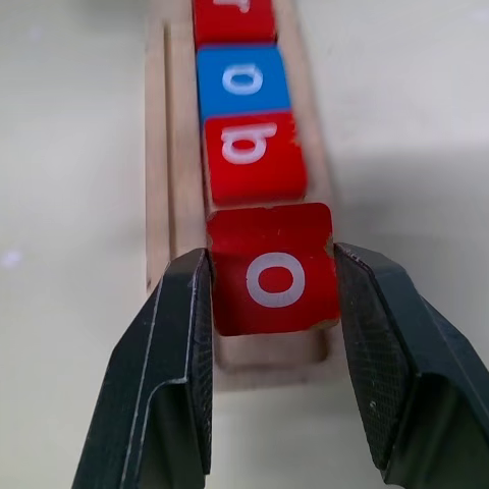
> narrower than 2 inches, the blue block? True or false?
true
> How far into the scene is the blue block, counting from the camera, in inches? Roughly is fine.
Somewhere near 6 inches.
